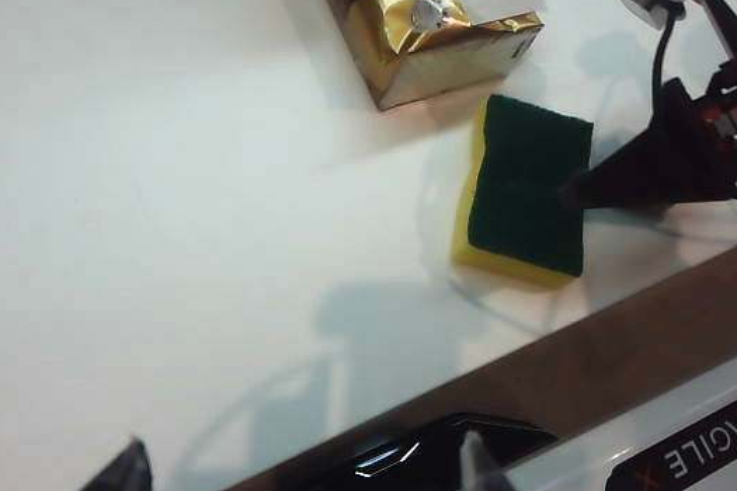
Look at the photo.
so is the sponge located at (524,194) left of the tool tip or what No
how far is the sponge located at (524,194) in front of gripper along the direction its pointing 10.5in
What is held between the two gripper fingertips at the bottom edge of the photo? Nothing
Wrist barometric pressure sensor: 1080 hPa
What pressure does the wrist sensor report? The wrist sensor reports a pressure of 1080 hPa.
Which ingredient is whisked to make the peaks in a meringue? Egg whites
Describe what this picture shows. A green and yellow sponge lies on a white surface near a shiny gold box, with a black robotic part reaching in from the right and dark gripper tips at the bottom edge.
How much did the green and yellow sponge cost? The photo doesn't show what the sponge cost, so I can't tell.
